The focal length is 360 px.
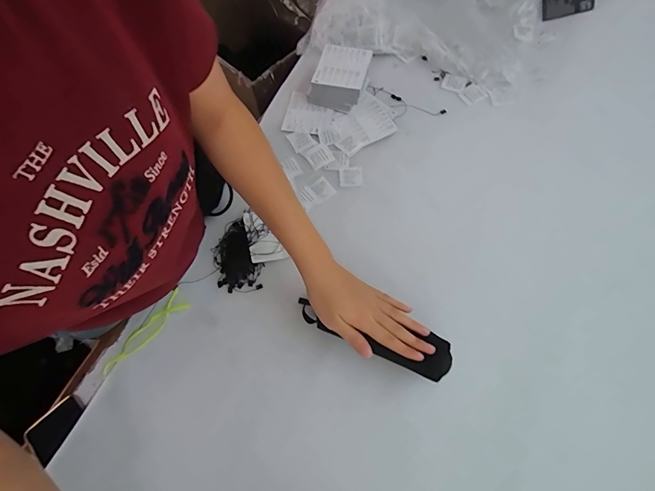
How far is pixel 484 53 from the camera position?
67.3 centimetres

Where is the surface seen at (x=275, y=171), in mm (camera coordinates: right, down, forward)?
(-62, -89, 432)

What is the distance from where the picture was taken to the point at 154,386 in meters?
0.525

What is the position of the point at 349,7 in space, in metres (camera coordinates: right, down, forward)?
(0.043, -0.467, 0.713)

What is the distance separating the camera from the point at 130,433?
0.485m

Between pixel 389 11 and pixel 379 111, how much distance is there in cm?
20.7

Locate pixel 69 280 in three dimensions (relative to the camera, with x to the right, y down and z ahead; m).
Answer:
(-0.179, 0.025, 0.251)

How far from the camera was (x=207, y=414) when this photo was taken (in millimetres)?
532

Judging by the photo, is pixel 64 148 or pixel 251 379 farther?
pixel 251 379

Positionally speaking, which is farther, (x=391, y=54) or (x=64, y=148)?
(x=391, y=54)

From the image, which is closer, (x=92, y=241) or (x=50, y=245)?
(x=50, y=245)

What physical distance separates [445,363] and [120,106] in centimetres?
42.2

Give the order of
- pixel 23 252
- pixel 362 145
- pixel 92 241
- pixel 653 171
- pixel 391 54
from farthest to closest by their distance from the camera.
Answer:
pixel 653 171 → pixel 391 54 → pixel 362 145 → pixel 92 241 → pixel 23 252

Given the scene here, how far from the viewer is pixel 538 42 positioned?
2.351 ft

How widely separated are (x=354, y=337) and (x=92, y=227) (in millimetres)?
293

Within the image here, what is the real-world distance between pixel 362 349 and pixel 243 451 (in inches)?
10.12

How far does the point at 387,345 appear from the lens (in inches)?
17.19

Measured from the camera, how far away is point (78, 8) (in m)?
0.210

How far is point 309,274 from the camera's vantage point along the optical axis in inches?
17.14

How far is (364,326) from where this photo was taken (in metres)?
0.437

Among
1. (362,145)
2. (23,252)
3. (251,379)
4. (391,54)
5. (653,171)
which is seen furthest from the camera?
(653,171)

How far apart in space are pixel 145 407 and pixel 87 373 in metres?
0.108

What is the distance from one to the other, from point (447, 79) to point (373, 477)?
27.60 inches
